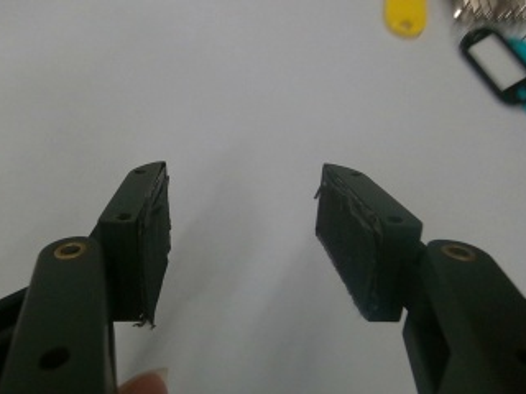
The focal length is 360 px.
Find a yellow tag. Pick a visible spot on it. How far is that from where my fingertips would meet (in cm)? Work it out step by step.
Where the fingertips would meet: at (237, 181), depth ≈ 10.8 cm
Yellow tag: at (401, 15), depth ≈ 18.8 cm
Forward = object depth - fingertip depth = 18.8 - 10.8 = 8.0 cm
Right of the fingertips ≈ 9.1 cm
Down from the fingertips ≈ -9.2 cm
Total distance = sqrt(forward^2 + right^2 + down^2) = sqrt(8.0^2 + 9.1^2 + (-9.2)^2) = 15.2 cm
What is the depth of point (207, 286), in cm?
13.9
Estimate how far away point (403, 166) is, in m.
0.165
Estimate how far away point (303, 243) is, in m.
0.148
